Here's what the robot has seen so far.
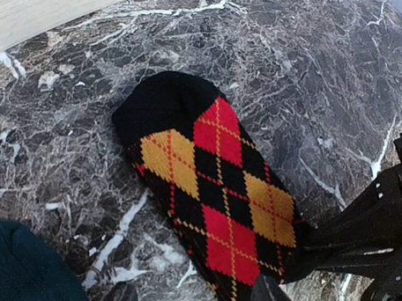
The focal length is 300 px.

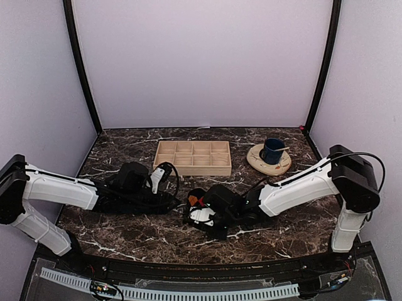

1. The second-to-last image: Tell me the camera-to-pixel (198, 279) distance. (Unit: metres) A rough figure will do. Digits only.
0.17
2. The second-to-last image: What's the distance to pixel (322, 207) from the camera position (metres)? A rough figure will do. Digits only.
0.22
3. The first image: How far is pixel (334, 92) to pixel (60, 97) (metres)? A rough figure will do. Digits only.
0.25
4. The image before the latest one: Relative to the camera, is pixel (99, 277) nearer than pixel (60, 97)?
yes
